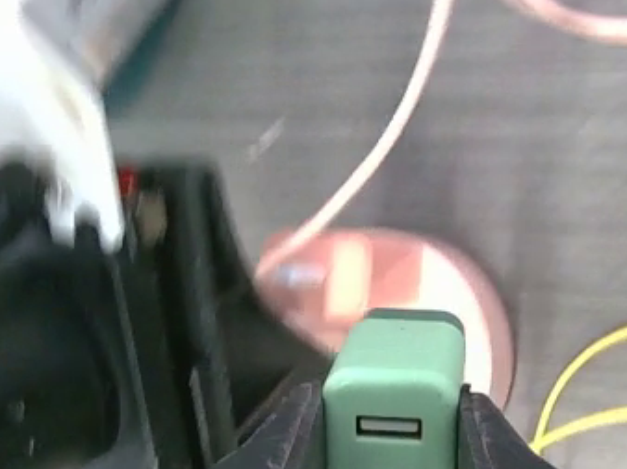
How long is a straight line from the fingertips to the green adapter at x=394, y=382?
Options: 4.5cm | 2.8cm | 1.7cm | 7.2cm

1.7cm

